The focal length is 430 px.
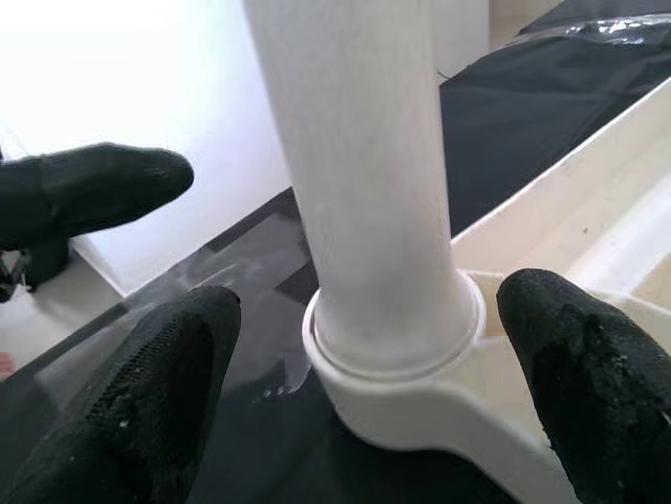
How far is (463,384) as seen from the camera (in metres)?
0.115

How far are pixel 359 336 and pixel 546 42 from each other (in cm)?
45.0

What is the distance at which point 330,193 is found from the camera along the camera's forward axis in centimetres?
10.0

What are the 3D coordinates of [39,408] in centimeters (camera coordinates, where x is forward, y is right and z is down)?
(20.6, -14.5, 7.8)

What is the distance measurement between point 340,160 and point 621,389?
0.066 meters

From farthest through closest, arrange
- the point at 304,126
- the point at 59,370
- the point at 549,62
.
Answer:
1. the point at 549,62
2. the point at 59,370
3. the point at 304,126

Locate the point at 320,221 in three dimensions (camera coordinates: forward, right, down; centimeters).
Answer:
(10.7, -0.4, -0.7)

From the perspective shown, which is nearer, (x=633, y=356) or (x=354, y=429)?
(x=633, y=356)

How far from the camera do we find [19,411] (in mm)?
208

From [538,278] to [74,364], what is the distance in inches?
9.11

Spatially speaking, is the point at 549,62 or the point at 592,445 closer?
the point at 592,445

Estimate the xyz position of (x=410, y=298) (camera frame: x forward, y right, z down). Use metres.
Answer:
(0.114, 0.020, 0.014)

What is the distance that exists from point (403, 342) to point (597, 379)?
5.9 centimetres

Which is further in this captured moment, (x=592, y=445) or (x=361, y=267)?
(x=361, y=267)

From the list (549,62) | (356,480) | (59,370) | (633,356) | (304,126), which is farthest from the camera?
(549,62)

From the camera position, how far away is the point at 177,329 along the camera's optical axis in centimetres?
7.4

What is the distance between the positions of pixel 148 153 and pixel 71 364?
167mm

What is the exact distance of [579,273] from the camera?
18.6 cm

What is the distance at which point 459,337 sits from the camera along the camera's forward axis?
4.76 inches

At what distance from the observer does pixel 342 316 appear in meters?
0.124

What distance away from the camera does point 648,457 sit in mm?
58

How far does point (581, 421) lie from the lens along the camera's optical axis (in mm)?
69
